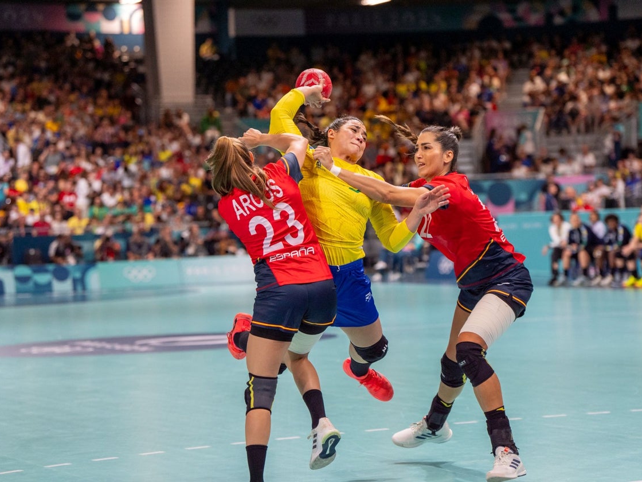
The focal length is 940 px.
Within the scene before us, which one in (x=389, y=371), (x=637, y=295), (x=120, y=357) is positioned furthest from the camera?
(x=637, y=295)

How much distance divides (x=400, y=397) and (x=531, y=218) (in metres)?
13.3

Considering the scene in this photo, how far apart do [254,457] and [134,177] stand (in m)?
21.1

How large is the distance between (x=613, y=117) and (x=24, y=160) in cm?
1597

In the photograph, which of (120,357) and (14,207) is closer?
(120,357)

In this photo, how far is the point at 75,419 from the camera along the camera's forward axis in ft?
24.3

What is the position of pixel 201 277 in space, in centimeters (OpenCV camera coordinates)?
(-297, 90, 2332)

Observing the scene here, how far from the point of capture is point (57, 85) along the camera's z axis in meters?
29.2

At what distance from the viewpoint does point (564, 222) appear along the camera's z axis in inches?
768

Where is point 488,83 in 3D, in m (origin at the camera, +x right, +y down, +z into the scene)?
(5.40, -5.07, 30.21)

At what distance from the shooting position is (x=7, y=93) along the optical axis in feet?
90.3

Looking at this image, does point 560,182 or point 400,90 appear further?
point 400,90

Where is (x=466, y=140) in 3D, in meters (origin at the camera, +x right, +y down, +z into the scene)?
(4.39, -3.03, 28.26)

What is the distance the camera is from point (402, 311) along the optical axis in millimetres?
15287

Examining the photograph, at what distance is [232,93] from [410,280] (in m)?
11.8

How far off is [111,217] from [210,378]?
1429 cm

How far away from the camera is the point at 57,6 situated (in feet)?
109

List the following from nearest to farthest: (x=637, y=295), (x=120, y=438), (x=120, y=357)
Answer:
(x=120, y=438) < (x=120, y=357) < (x=637, y=295)

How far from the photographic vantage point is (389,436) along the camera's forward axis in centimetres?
653

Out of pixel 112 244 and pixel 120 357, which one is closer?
pixel 120 357

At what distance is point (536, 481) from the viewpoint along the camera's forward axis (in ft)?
17.1

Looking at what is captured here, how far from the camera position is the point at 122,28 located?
1359 inches

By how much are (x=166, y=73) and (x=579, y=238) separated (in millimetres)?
15036
